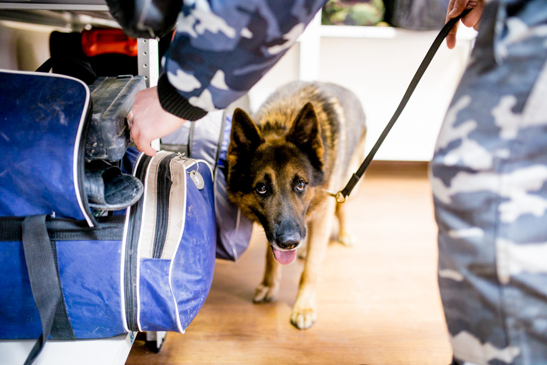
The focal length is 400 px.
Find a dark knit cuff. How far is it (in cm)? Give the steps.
Location: (176, 101)
Edges: (157, 84), (197, 119)
Apparent size = sqrt((197 - 157)^2 + (119 - 84)^2) = 53 px
Physical size: about 9.3 cm
Depth = focal length * physical size / apparent size = 400 * 9.3 / 53 = 70.2 cm
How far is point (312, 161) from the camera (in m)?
1.302
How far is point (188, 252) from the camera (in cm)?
89.9
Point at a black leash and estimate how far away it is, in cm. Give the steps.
Location: (399, 109)
Edges: (340, 202), (468, 9)
Apparent size = sqrt((468 - 340)^2 + (202 - 9)^2) = 232 px
Physical size: about 57.1 cm
Depth = focal length * physical size / apparent size = 400 * 57.1 / 232 = 98.4 cm
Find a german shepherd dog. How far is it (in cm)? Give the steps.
Location: (295, 178)
Edges: (291, 322), (304, 83)
Apparent size = sqrt((304 - 291)^2 + (322 - 83)^2) = 239 px
Physical size: about 76.5 cm
Depth = focal length * physical size / apparent size = 400 * 76.5 / 239 = 128.0 cm
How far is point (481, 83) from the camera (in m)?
0.586
